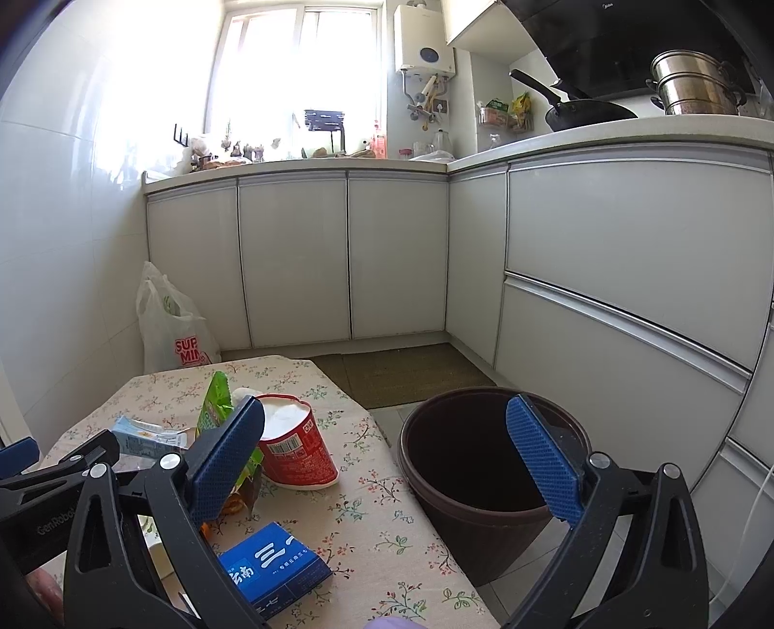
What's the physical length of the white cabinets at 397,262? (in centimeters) Approximately 61.6 centimetres.
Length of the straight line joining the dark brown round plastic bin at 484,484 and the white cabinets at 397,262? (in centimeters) Approximately 85.1 centimetres.
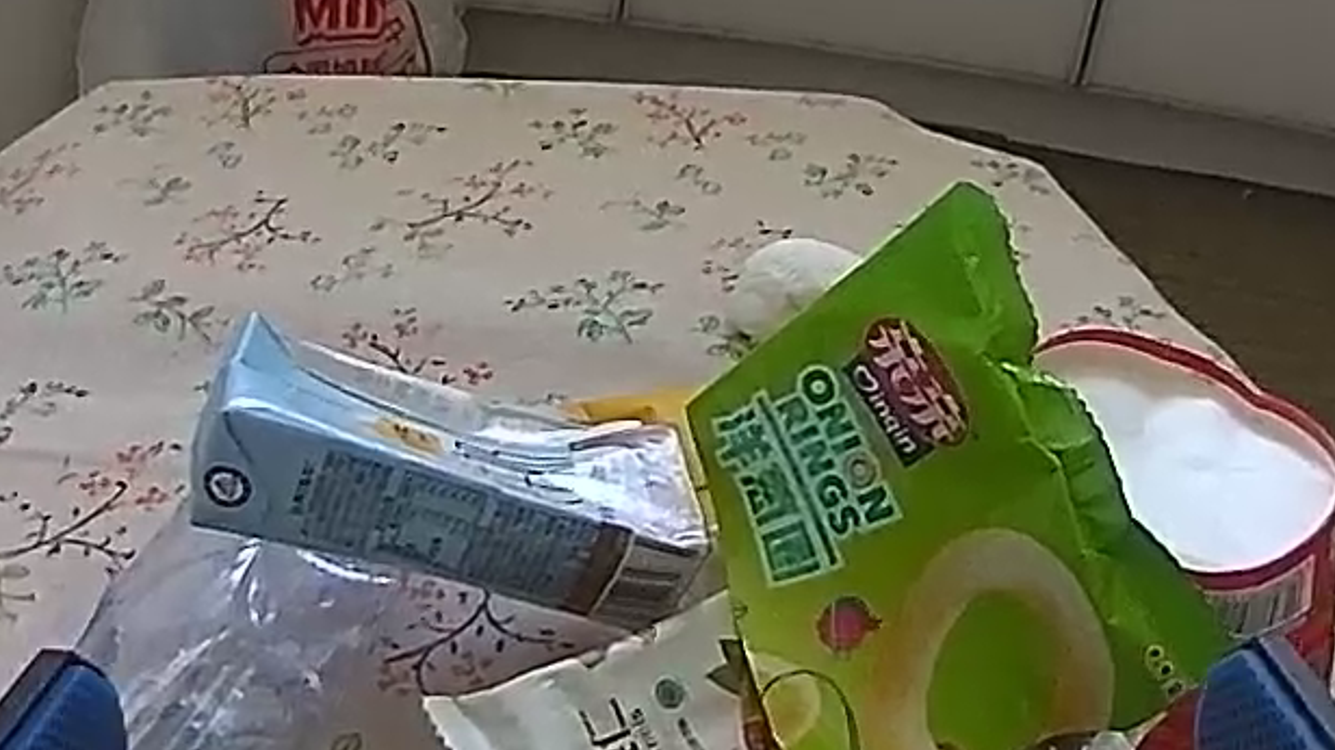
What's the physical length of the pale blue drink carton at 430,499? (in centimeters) Approximately 12.1 centimetres.
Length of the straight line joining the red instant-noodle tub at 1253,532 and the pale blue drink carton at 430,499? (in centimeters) Approximately 18.6 centimetres.
